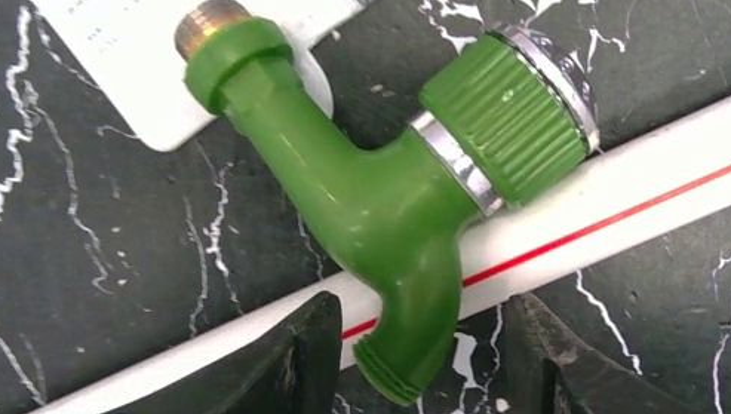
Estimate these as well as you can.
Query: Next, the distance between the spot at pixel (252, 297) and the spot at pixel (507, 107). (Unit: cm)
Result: It's about 10.4 centimetres.
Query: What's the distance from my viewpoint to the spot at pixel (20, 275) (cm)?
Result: I'd estimate 21.4 centimetres.
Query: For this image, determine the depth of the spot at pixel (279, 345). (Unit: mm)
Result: Approximately 109 millimetres.
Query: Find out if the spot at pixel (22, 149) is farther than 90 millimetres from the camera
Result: Yes.
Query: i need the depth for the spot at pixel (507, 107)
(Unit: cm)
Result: The spot at pixel (507, 107) sits about 13.4 centimetres away.
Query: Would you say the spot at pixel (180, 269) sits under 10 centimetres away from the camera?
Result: No.
